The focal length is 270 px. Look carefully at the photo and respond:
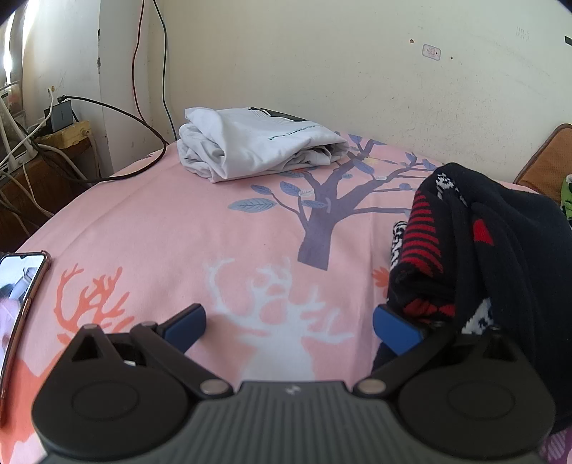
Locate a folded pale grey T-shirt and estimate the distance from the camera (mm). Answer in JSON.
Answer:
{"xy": [257, 146], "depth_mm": 300}

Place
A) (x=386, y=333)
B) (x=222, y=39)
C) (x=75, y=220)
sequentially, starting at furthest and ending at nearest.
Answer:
(x=222, y=39)
(x=75, y=220)
(x=386, y=333)

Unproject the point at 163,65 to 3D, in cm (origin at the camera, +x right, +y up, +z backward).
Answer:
(-27.4, 38.0, -42.7)

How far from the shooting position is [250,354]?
129mm

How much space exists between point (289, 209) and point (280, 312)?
0.12 m

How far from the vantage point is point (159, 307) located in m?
0.15

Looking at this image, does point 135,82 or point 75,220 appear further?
point 135,82

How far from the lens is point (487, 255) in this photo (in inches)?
3.72

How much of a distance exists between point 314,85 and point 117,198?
1.217 feet

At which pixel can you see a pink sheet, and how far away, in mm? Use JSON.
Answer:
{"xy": [179, 221], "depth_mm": 215}

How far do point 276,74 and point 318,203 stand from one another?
12.61 inches

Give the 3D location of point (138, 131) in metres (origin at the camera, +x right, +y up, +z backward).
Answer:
(-0.339, 0.246, -0.480)

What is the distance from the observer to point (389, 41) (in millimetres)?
333

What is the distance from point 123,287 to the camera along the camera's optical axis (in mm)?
154

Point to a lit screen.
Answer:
(18,286)

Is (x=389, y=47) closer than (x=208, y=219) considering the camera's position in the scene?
No

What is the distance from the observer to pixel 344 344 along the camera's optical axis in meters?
0.14

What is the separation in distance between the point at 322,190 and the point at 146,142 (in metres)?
0.47

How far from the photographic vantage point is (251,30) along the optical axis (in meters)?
0.37

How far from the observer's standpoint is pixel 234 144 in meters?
0.28
